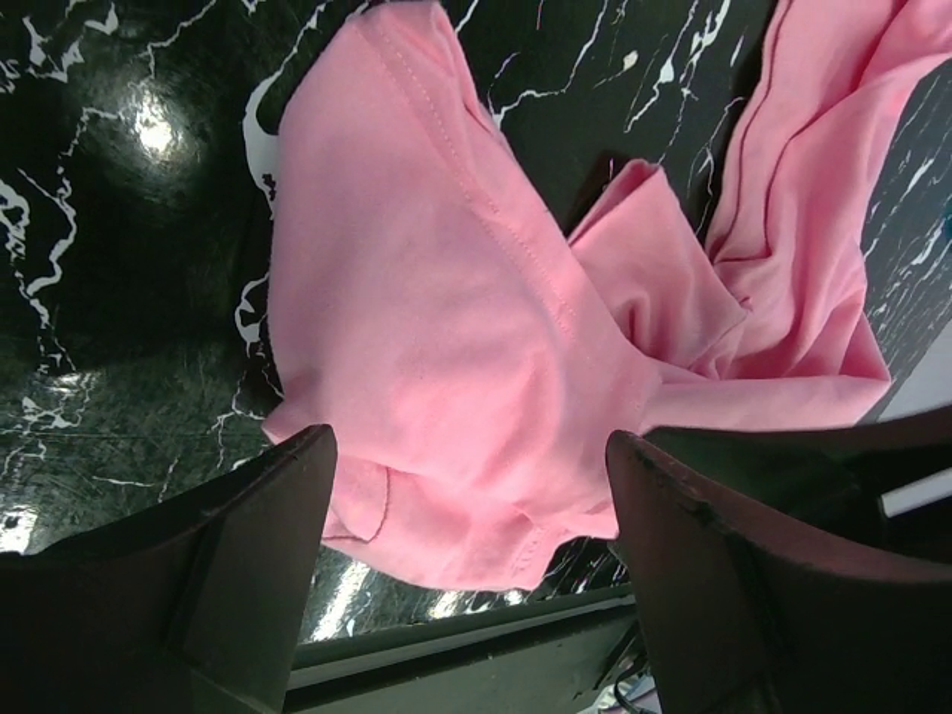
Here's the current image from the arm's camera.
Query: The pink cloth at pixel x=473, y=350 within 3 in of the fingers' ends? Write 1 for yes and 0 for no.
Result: 1
